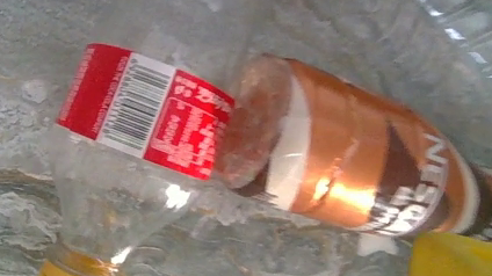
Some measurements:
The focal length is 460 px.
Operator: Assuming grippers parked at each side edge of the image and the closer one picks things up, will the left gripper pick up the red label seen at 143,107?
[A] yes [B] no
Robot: [A] yes
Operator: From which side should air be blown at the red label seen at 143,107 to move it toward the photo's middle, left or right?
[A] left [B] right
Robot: [A] left
